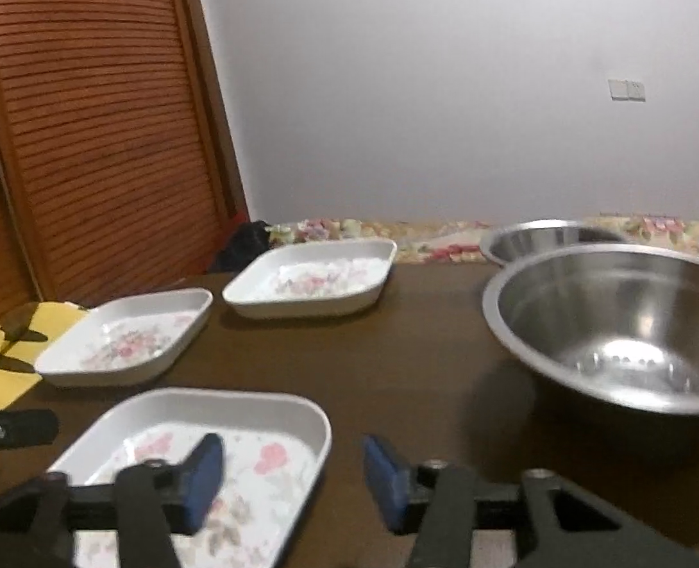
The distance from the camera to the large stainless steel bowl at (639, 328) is 25 centimetres.
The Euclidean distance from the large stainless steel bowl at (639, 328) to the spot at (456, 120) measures 189 centimetres.
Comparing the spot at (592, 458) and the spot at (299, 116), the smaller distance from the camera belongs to the spot at (592, 458).
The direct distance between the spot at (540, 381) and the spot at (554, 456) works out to 4 centimetres.
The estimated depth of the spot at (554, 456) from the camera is 19 centimetres.
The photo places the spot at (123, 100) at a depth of 99 centimetres.
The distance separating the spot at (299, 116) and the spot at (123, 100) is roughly 127 centimetres.
